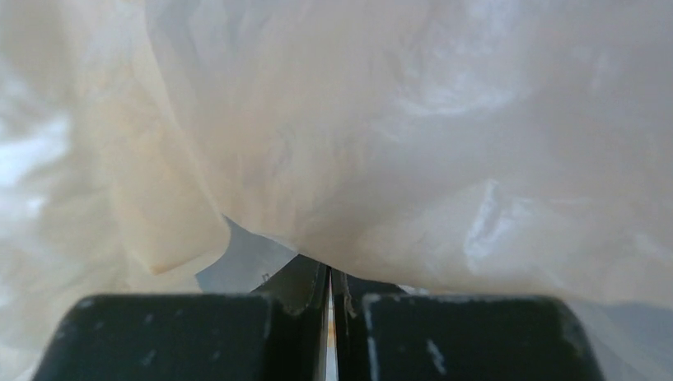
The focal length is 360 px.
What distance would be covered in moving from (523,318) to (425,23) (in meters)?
0.15

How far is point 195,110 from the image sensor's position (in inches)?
7.34

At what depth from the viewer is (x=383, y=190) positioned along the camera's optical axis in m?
0.16

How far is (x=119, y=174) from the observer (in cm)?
20.5

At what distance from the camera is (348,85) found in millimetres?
163

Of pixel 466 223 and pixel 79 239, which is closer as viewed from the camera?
pixel 466 223

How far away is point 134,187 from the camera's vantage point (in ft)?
0.66

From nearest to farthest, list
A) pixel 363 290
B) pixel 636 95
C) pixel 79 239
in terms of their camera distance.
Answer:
pixel 363 290 → pixel 636 95 → pixel 79 239

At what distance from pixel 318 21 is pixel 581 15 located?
4.66 inches

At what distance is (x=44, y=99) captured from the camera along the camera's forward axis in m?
0.21

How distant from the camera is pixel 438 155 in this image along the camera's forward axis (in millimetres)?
163

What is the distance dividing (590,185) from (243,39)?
0.594 feet

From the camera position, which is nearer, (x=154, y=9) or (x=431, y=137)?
(x=431, y=137)

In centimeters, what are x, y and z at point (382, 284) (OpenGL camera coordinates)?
(1.1, -2.3, -8.5)

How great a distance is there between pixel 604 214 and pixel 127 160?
250 millimetres

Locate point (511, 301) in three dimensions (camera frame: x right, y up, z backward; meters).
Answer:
(0.017, -0.011, -0.034)

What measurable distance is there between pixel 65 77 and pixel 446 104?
218 millimetres

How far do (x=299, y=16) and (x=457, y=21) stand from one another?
7.3cm

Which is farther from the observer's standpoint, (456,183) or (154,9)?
(154,9)

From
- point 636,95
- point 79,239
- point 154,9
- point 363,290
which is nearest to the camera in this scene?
point 363,290

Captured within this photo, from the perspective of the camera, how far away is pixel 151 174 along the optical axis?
0.20m

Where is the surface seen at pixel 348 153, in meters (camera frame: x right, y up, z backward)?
(0.005, 0.017, -0.165)

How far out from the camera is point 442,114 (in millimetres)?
162
